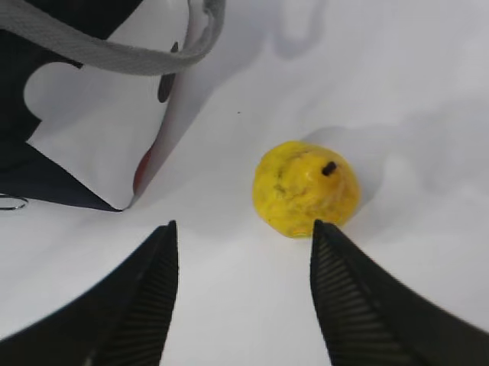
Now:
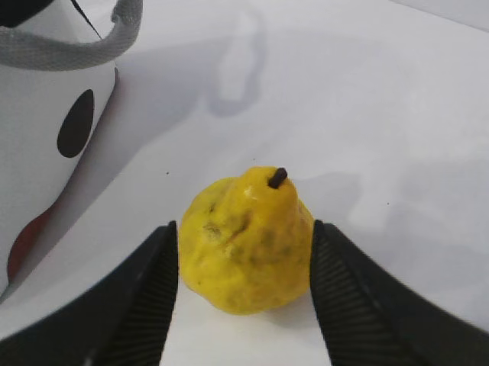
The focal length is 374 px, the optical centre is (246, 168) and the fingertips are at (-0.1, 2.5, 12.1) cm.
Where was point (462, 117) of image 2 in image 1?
out of view
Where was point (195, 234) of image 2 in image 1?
[267, 189]
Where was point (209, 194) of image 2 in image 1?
[277, 157]
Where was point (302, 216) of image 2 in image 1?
[345, 184]
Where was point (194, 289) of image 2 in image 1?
[266, 222]
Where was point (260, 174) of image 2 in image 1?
[317, 164]
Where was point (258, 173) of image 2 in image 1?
[316, 163]
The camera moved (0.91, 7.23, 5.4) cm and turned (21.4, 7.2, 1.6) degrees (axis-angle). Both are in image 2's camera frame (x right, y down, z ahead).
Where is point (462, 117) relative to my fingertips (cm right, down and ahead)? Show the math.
Same point in image 1: out of view, so can't triangulate
Estimated depth ≈ 27.8 cm
Right of the camera ≈ 15.9 cm
Down from the camera ≈ -3.8 cm
Offset = (right, down, depth) - fingertips = (15.9, -3.8, 27.8) - (-0.1, 2.5, 12.1) = (16.0, -6.3, 15.7) cm
Between the fingers? no
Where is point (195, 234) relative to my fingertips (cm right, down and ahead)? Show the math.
Same point in image 1: (267, 189)
Lens distortion: small
Without the rotation = (267, 189) rotated by (-21.4, -7.2, -1.6) degrees = (222, 340)
Disparity in y = 340 - 234 = 106 px
Pixels from centre = 340 - 168 = 172 px
Depth = (focal length · move down - pixels from centre · move ahead) / disparity = (374 · 7.23 - 172 · 5.4) / 106 = (2704.02 - 928.8) / 106 = 1775.22 / 106 = 16.7 cm
Right of the camera = (x - centre x) · depth / focal length = (195 - 246) · 16.7 / 374 = -2.3 cm
Down from the camera = (y - centre y) · depth / focal length = (234 - 168) · 16.7 / 374 = 2.9 cm
Offset = (right, down, depth) - fingertips = (-2.3, 2.9, 16.7) - (-0.1, 2.5, 12.1) = (-2.2, 0.4, 4.6) cm
Between the fingers? no
